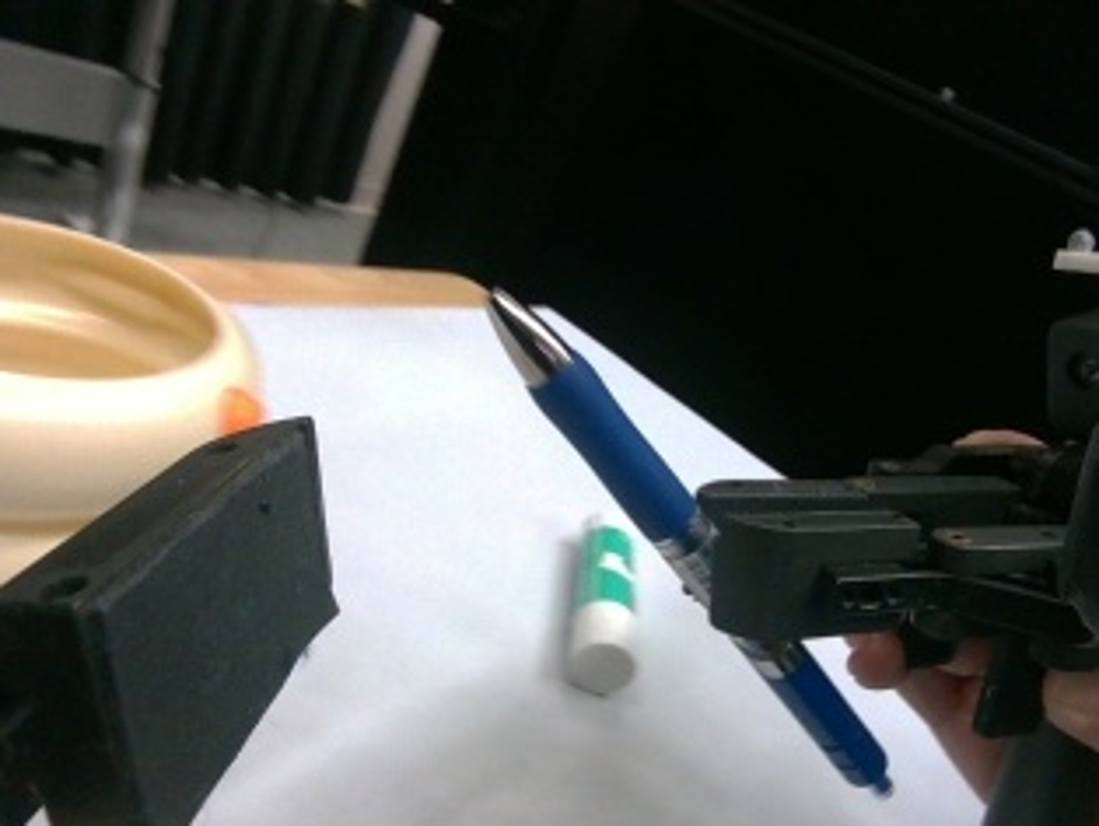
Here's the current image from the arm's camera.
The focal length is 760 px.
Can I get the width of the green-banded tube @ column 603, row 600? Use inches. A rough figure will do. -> 1 inch
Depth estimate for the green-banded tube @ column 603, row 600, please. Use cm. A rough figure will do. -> 31 centimeters
